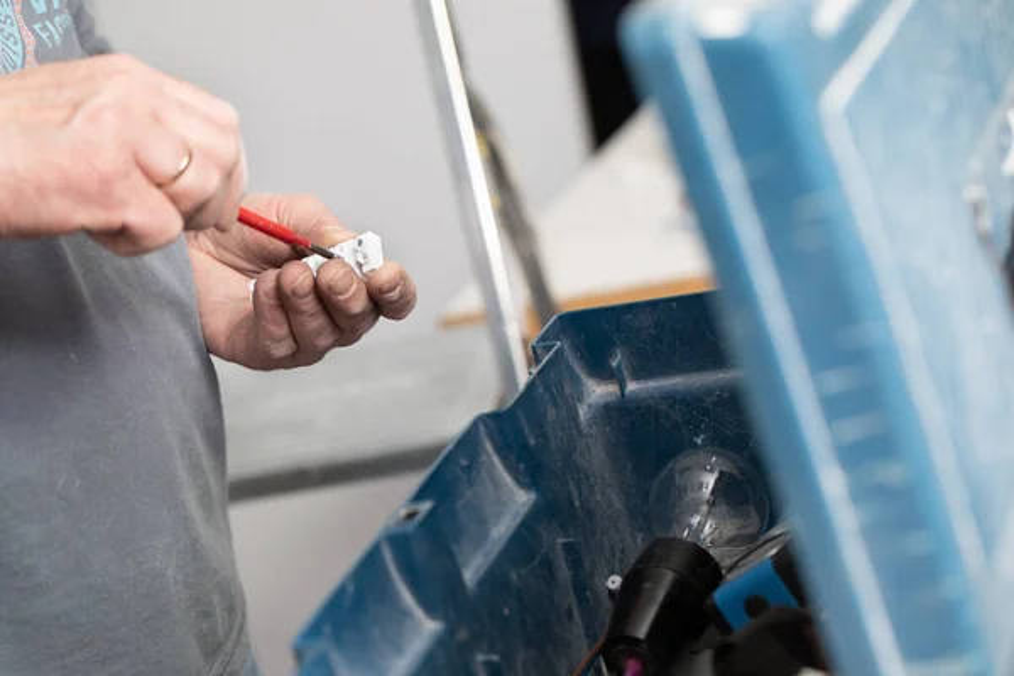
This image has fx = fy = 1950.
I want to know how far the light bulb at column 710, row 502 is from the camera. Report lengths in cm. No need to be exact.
89

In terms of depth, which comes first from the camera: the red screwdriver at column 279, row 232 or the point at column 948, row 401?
point at column 948, row 401

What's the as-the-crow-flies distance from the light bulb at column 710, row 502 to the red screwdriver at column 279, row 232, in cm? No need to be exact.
26

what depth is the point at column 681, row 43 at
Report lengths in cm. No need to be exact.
60

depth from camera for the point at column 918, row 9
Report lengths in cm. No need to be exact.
69

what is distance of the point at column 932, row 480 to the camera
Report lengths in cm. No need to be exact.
63

